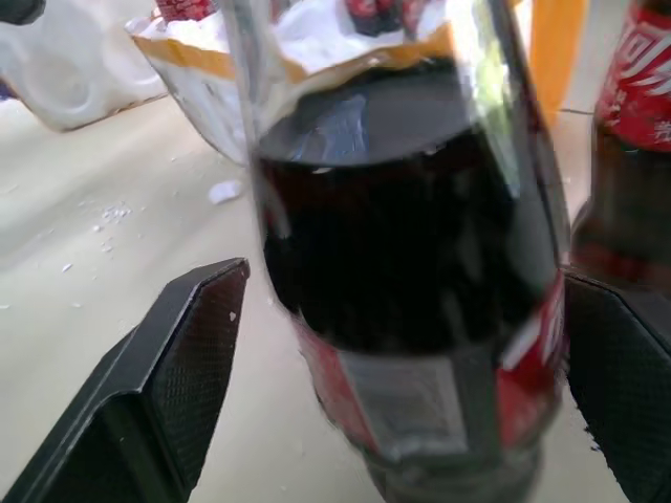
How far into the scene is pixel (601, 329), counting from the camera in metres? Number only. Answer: 0.072
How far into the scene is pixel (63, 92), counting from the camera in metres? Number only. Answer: 0.434
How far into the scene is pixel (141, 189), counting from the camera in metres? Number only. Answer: 0.331
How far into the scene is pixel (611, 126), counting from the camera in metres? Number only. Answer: 0.120
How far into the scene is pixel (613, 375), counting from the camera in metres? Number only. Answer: 0.069
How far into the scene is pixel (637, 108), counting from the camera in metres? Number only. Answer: 0.111
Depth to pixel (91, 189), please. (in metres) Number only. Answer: 0.355
